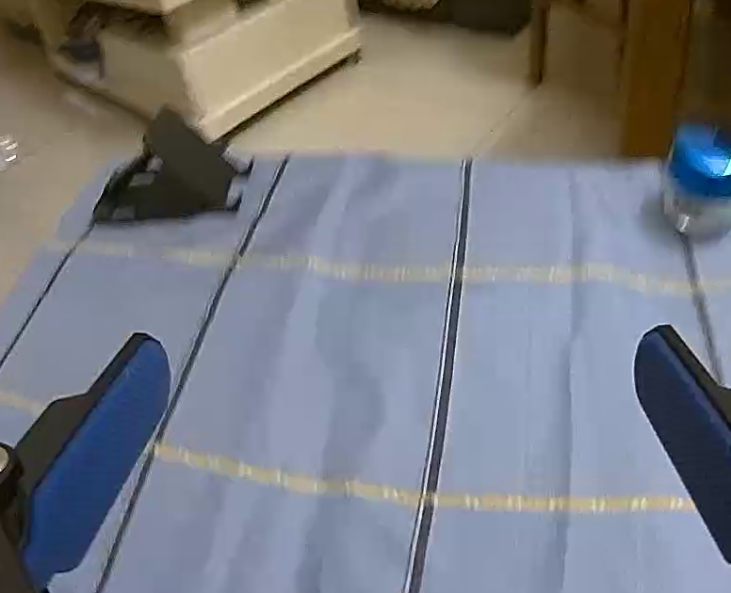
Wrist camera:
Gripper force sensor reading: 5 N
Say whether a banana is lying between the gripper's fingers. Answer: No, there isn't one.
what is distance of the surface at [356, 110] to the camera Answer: ~139.5 centimetres
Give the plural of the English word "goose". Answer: Geese
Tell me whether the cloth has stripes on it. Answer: Yes, the cloth has dark and yellow stripes.
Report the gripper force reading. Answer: 5 N
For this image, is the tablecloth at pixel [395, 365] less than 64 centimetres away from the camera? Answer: yes
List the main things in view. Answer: Striped cloth, black stand-like object, blue-lidded container, gripper fingers, furniture, floor
